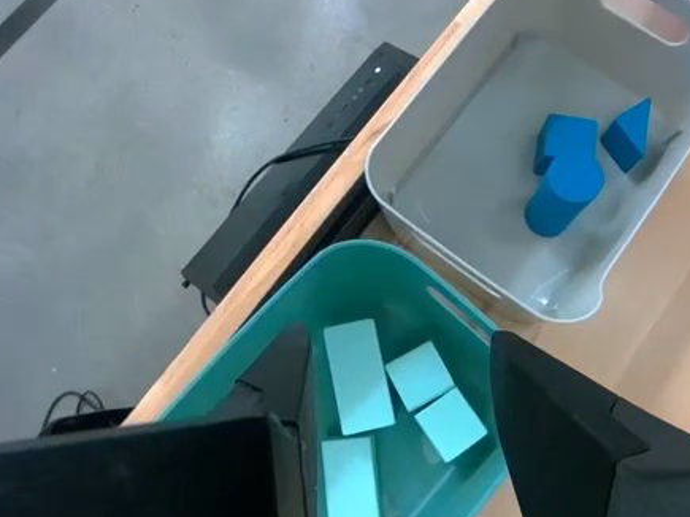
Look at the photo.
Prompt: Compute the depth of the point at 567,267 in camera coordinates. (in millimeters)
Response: 310 millimeters

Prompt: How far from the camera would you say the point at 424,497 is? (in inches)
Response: 11.5 inches

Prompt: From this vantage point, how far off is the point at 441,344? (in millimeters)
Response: 305 millimeters

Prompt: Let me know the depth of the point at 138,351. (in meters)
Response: 1.214 meters

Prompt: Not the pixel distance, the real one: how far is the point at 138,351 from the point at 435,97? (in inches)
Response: 43.4 inches

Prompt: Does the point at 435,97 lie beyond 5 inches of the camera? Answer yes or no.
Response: Yes

